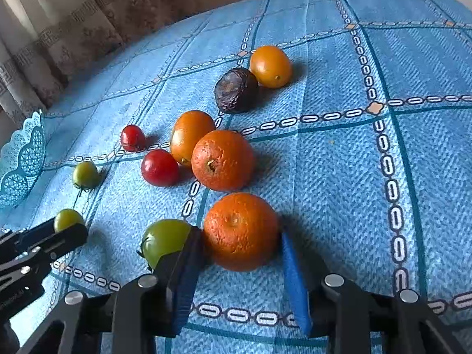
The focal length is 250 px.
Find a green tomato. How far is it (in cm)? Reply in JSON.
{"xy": [164, 237], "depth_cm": 12.4}
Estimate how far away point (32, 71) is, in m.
0.40
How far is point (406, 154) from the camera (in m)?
0.12
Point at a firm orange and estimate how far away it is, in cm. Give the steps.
Location: (242, 228)
Edges: (240, 192), (240, 271)
Size in pixels = 271 - 192 = 79 px
True size ≈ 3.8 cm
Depth = focal length · true size / size in pixels = 250 · 3.8 / 79 = 12.0 cm
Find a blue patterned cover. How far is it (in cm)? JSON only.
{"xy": [413, 152], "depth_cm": 12.2}
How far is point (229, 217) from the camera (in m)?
0.11
